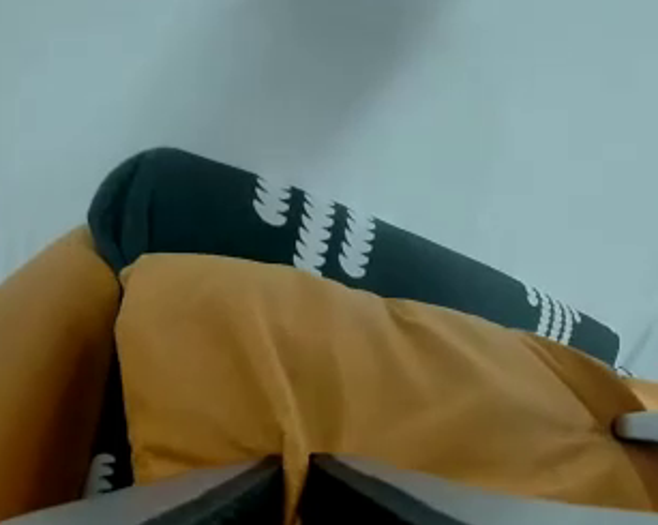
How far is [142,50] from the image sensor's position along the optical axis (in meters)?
0.31

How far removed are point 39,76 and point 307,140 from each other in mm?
353

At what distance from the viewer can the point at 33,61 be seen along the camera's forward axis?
259mm

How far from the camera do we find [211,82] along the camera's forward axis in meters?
0.36

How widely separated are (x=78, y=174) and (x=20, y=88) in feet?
0.44

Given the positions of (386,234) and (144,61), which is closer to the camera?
(144,61)

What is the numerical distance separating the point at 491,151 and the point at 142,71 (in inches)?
21.50

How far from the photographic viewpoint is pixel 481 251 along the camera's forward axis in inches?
24.11

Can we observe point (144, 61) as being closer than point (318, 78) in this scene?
Yes

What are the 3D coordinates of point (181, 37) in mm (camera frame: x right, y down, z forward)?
(-169, -275, 323)

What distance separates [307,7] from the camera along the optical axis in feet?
1.19

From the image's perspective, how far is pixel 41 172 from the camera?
311 millimetres

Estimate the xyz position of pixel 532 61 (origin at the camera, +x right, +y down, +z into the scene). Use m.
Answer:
(0.366, -0.361, 0.487)

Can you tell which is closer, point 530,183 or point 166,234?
point 166,234

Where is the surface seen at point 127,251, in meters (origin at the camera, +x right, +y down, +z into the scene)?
(-0.212, -0.015, 0.302)

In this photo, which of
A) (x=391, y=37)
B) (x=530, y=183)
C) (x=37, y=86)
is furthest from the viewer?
(x=530, y=183)

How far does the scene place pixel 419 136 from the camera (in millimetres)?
481

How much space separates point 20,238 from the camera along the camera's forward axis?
12.87 inches

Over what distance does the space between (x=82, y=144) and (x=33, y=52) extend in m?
0.14

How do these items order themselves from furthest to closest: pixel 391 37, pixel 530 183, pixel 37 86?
pixel 530 183, pixel 391 37, pixel 37 86

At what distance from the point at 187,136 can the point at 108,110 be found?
0.340ft

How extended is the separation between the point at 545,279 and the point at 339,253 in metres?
0.59

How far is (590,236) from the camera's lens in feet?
2.38
